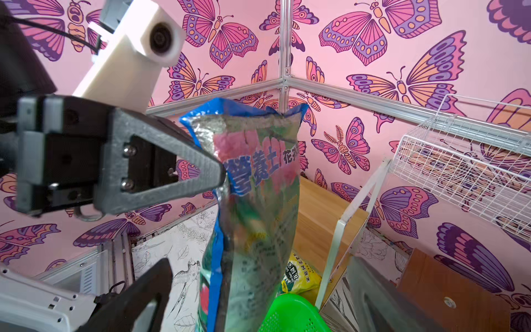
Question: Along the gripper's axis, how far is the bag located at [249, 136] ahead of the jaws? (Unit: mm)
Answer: approx. 55 millimetres

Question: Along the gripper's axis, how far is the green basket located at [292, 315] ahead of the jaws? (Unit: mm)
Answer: approx. 175 millimetres

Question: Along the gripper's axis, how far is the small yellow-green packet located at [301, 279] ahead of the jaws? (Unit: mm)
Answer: approx. 236 millimetres

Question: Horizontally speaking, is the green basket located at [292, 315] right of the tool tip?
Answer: yep

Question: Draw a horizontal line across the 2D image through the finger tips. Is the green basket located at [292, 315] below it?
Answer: yep

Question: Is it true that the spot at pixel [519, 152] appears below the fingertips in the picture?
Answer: nope

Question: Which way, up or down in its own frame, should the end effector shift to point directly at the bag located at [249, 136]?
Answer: up

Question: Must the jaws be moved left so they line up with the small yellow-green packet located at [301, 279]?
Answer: nope

